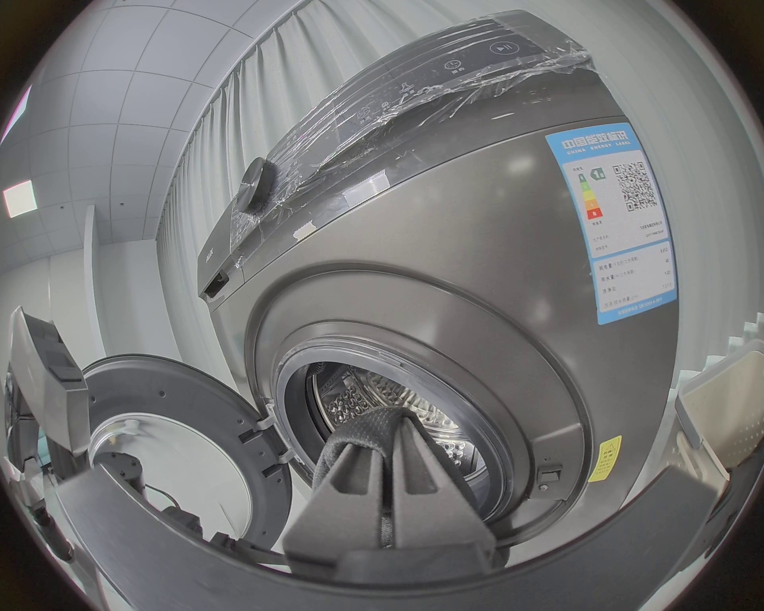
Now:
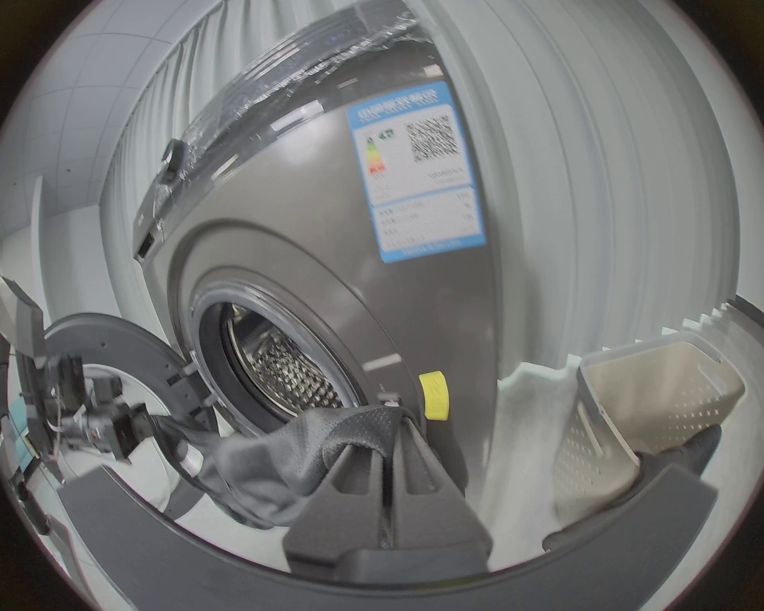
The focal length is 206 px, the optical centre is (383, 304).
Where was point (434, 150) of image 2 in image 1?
[640, 199]
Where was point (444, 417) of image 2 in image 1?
[604, 477]
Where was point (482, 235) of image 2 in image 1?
[675, 291]
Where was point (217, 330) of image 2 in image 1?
[302, 384]
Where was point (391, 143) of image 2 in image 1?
[604, 185]
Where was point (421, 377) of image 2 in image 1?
[603, 444]
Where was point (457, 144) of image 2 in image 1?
[654, 195]
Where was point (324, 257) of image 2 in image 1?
[522, 319]
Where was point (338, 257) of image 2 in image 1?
[542, 319]
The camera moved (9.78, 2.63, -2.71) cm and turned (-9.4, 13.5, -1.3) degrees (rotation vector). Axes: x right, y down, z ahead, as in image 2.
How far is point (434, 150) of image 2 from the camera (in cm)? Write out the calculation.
In image 1: (640, 199)
Lens distortion: too large to triangulate
Estimated depth ≈ 10.4 cm
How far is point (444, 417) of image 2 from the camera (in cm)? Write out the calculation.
In image 1: (604, 477)
Lens distortion: too large to triangulate
Estimated depth ≈ 17.4 cm
